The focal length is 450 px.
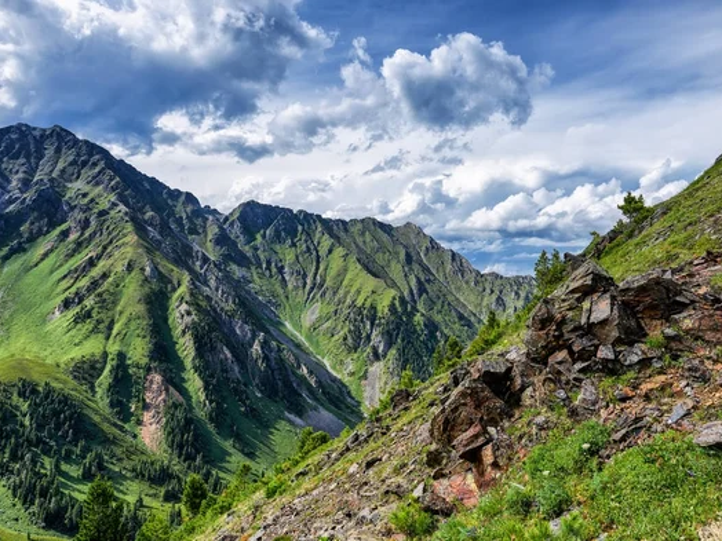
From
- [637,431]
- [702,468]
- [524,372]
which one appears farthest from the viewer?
[524,372]

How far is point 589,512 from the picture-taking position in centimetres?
1423

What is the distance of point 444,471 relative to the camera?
877 inches

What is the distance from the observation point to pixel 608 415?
18775 millimetres

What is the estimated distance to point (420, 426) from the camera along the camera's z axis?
33.7 metres

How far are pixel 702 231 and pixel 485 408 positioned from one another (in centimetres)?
4198

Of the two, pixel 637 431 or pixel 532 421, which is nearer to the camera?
pixel 637 431

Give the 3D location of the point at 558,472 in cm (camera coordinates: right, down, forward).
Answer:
(763, 780, 1694)

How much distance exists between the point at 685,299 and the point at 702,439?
10.1 meters

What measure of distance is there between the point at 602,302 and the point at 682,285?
5959 millimetres

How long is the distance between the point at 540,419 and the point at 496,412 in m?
2.54

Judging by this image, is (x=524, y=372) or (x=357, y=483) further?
(x=357, y=483)

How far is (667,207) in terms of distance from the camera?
7663cm

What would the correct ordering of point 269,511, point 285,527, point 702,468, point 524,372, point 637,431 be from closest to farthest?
point 702,468, point 637,431, point 524,372, point 285,527, point 269,511

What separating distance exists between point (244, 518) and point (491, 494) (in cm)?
3248

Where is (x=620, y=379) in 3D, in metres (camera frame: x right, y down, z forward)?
(12.00, 5.03, 20.19)

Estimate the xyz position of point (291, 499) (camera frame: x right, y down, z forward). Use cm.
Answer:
(-571, 1900, 3748)

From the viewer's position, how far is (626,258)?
194 feet

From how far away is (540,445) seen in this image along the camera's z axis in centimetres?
1939

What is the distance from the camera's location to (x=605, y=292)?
24.2m

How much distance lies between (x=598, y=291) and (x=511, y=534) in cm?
1517

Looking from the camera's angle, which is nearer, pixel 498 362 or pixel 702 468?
pixel 702 468

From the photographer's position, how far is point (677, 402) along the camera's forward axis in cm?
1736
